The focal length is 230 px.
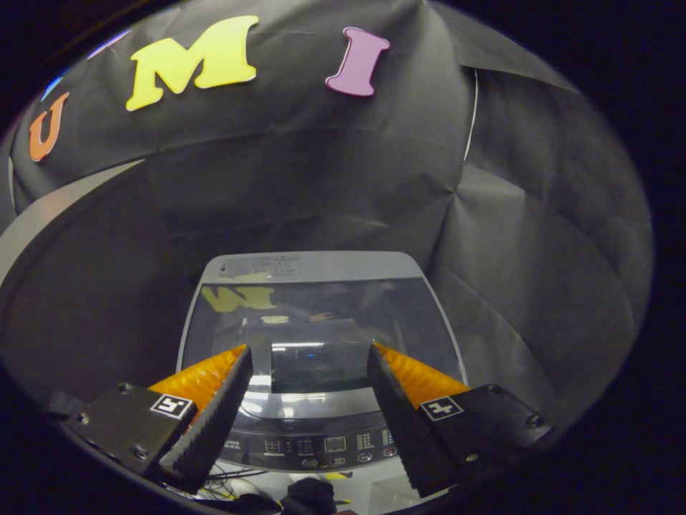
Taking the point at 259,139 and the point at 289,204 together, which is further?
the point at 289,204

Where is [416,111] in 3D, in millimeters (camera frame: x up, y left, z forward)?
(370, -176, 389)

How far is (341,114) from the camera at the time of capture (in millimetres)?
379

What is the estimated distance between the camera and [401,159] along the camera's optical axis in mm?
480

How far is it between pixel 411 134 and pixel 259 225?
43.1 centimetres

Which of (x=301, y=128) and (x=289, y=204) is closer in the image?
(x=301, y=128)

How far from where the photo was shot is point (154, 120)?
0.241 m

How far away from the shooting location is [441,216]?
1.952ft

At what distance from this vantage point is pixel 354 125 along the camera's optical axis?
0.404m

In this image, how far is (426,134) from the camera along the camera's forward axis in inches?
17.17

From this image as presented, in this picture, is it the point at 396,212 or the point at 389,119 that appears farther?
the point at 396,212

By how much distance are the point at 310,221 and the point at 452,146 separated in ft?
1.420

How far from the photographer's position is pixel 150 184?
1.118 feet

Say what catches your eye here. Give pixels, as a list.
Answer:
- grey curved band (31, 229)
- grey top-loading washing machine (320, 430)

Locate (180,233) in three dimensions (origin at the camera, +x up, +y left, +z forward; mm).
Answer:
(69, 386, 449)

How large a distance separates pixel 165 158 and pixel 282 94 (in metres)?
0.275

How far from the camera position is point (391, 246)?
0.628 m

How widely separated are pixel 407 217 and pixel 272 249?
0.365 metres
